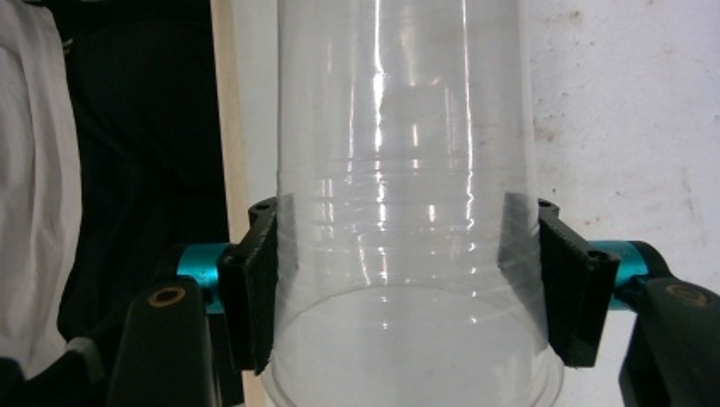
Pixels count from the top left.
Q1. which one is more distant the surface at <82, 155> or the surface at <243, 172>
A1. the surface at <82, 155>

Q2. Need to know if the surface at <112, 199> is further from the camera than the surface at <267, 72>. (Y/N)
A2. Y

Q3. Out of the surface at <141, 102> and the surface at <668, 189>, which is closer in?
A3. the surface at <668, 189>

